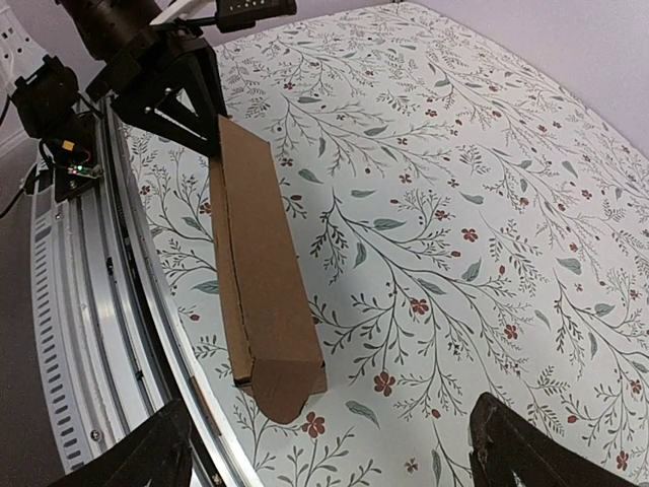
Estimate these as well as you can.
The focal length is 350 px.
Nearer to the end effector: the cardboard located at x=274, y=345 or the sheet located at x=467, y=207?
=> the cardboard
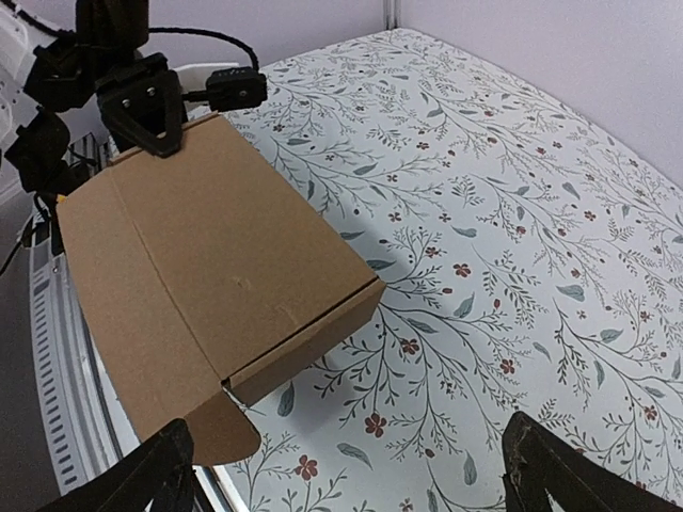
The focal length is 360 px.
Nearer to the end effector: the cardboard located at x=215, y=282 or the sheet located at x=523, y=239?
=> the cardboard
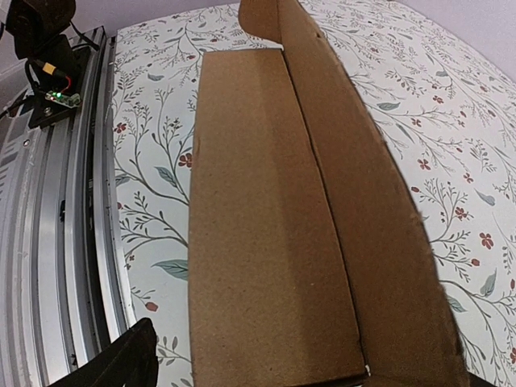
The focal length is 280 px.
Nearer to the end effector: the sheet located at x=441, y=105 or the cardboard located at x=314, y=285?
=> the cardboard
